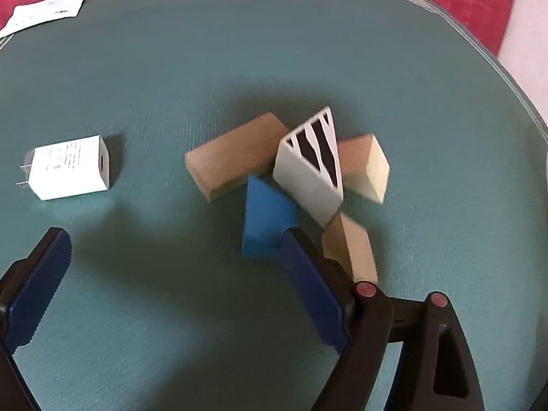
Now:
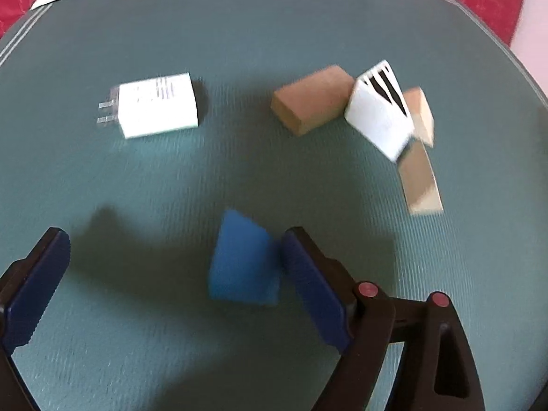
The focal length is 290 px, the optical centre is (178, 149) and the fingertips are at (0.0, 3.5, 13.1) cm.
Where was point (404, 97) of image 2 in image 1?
[340, 154]
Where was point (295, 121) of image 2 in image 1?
[206, 188]
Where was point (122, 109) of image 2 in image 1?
[33, 176]
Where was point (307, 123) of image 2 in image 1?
[222, 188]
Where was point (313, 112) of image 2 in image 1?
[230, 176]
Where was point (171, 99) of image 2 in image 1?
[76, 168]
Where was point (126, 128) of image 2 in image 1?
[39, 193]
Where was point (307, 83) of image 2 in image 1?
[230, 138]
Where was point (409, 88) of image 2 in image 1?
[356, 136]
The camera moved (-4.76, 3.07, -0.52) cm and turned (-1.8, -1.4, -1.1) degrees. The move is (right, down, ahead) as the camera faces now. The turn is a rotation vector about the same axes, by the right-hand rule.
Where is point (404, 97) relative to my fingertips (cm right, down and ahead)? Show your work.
In image 1: (340, 154)
Lens distortion: too large to triangulate
Depth ≈ 14.8 cm
Right of the camera ≈ 15.2 cm
Down from the camera ≈ -3.5 cm
Offset = (right, down, depth) − fingertips = (15.2, -3.5, 14.8) − (0.0, 3.5, 13.1) = (15.2, -7.0, 1.7) cm
If I closed now, would that point be between the fingertips? no
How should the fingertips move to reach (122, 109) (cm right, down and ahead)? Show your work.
In image 1: (33, 176)
Lens distortion: too large to triangulate
Depth ≈ 15.5 cm
Right of the camera = (x − centre x) × depth / focal length = (122 − 178) × 15.5 / 290 = -3.0 cm
Down from the camera = (y − centre y) × depth / focal length = (109 − 149) × 15.5 / 290 = -2.1 cm
Offset = (right, down, depth) − fingertips = (-3.0, -2.1, 15.5) − (0.0, 3.5, 13.1) = (-3.0, -5.6, 2.4) cm
If I closed now, would that point be between the fingertips? no
